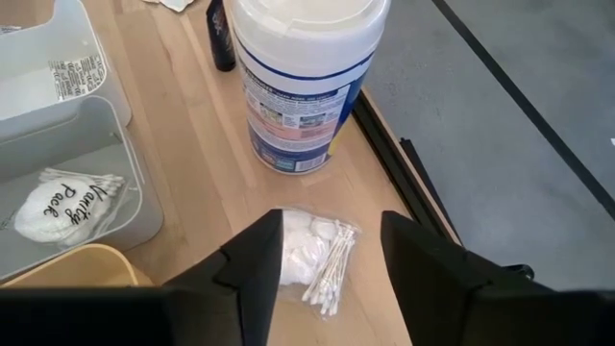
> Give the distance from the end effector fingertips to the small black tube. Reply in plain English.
The small black tube lies roughly 33.4 centimeters from the fingertips.
